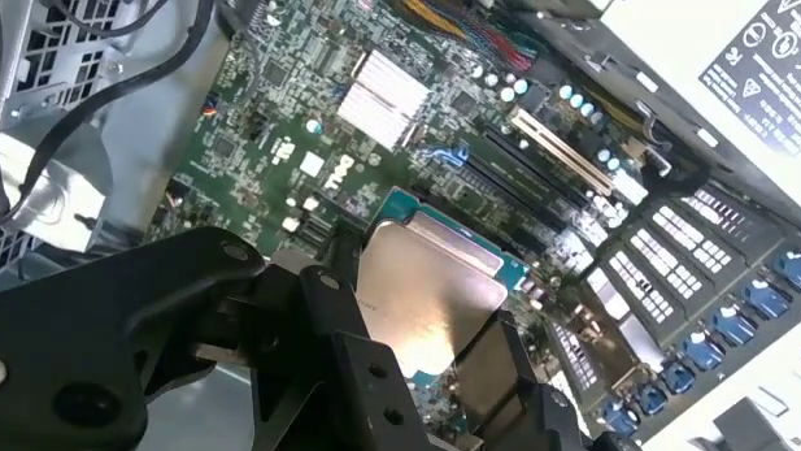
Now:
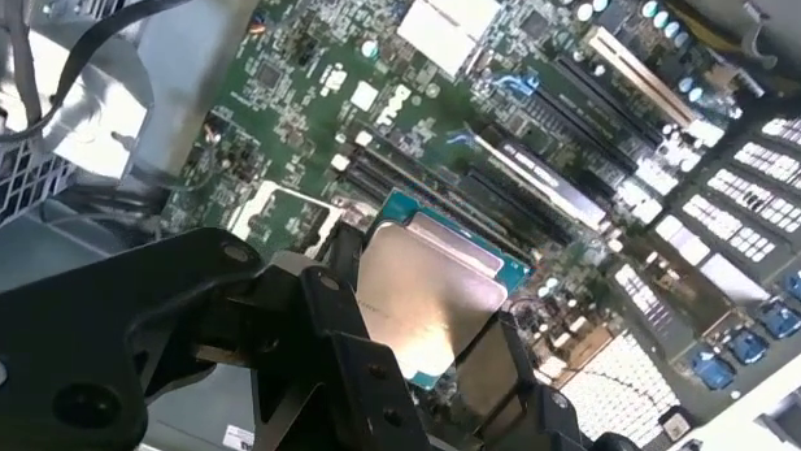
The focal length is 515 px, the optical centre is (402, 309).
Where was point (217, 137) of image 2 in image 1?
[179, 200]
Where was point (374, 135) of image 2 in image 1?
[322, 199]
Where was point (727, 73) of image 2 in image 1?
[639, 147]
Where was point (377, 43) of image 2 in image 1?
[321, 120]
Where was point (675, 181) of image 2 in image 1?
[605, 235]
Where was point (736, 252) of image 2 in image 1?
[645, 311]
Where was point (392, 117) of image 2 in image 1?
[338, 182]
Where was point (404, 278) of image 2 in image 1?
moved
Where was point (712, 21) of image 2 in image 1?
[622, 103]
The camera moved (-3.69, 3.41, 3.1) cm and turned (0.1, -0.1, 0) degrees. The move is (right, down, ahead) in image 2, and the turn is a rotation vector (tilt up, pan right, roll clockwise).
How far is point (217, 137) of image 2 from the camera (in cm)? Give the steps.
In image 1: (179, 200)
Lens distortion: small
Corrected for the turn = (179, 200) rotated by (-0.1, 0.1, 0) degrees = (180, 201)
Disparity in y = 201 − 137 = 64 px
Pixels from centre = 201 − 309 = -108 px
Depth = (focal length × move down − pixels from centre × move ahead) / disparity = (515 × 3.41 − (-108) × 3.1) / 64 = (1756.15 − (-334.8)) / 64 = 2090.95 / 64 = 32.7 cm
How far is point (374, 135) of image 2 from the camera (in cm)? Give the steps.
In image 1: (322, 199)
Lens distortion: small
Corrected for the turn = (322, 199) rotated by (-0.1, 0.1, 0) degrees = (323, 200)
Disparity in y = 200 − 135 = 65 px
Pixels from centre = 200 − 309 = -109 px
Depth = (focal length × move down − pixels from centre × move ahead) / disparity = (515 × 3.41 − (-109) × 3.1) / 65 = (1756.15 − (-337.9)) / 65 = 2094.05 / 65 = 32.2 cm
